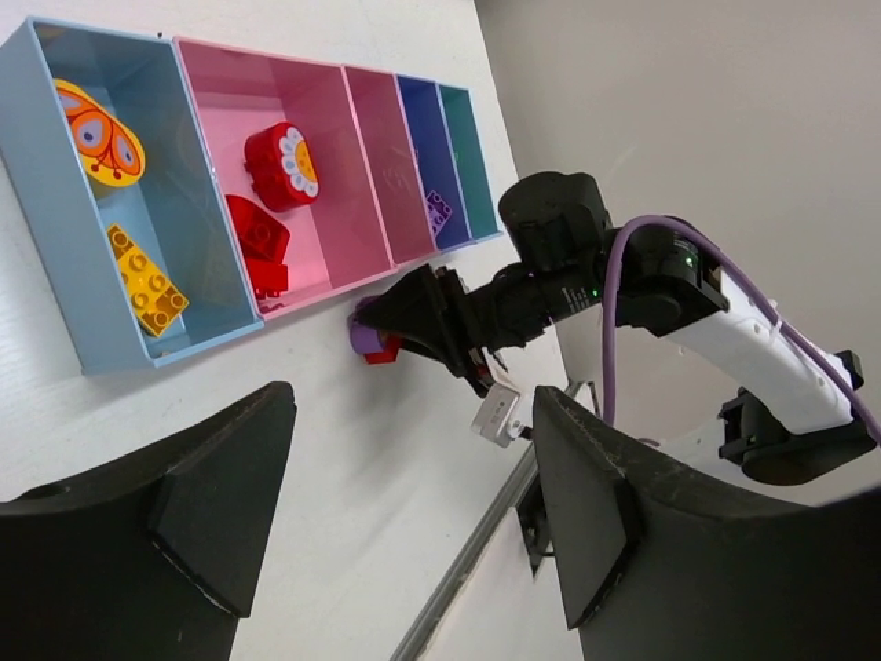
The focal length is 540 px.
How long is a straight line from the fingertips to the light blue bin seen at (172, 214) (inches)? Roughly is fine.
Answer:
10 in
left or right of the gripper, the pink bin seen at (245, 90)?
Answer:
left
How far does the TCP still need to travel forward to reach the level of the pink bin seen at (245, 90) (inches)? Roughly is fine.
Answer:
13 in
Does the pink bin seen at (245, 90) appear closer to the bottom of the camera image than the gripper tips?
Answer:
no
